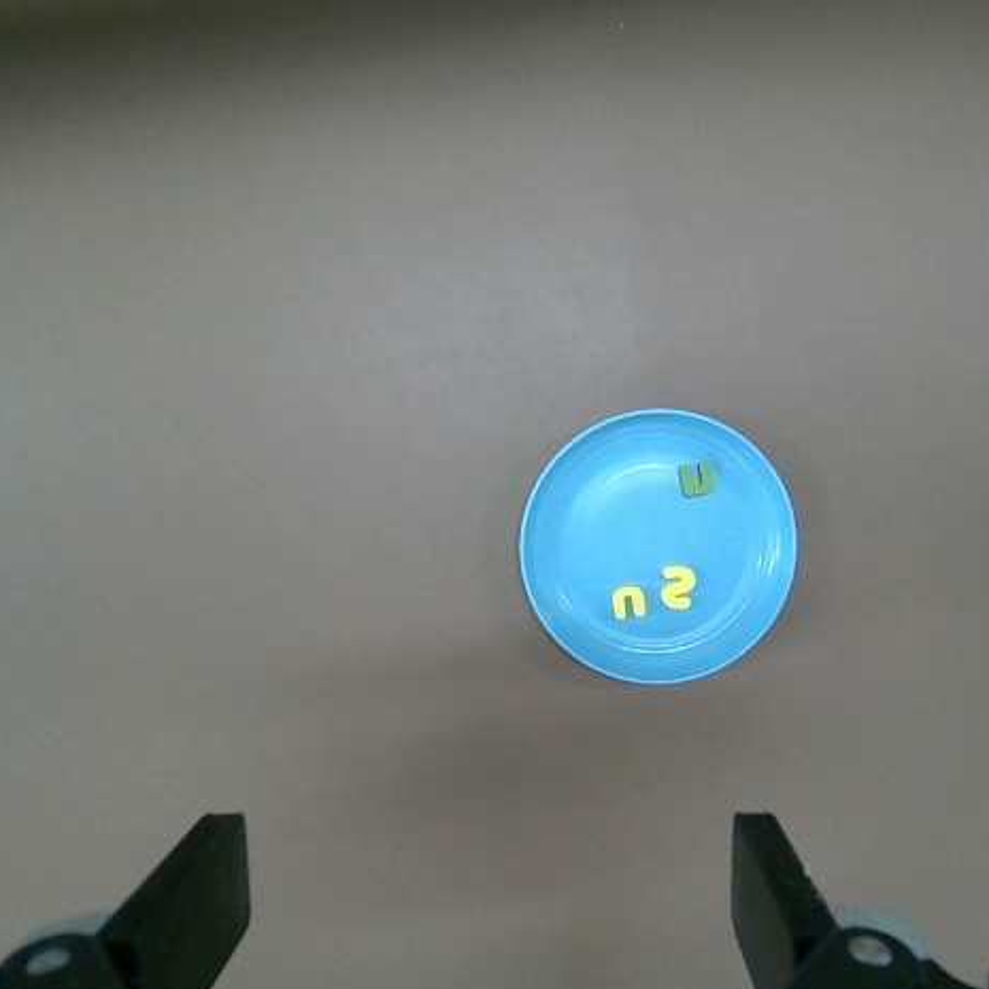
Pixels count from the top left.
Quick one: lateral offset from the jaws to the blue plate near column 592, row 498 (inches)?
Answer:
Right by 1.7 inches
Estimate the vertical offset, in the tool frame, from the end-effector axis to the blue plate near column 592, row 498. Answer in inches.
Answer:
Up by 1.5 inches
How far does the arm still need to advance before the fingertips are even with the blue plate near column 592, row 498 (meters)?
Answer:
Roughly 0.443 meters
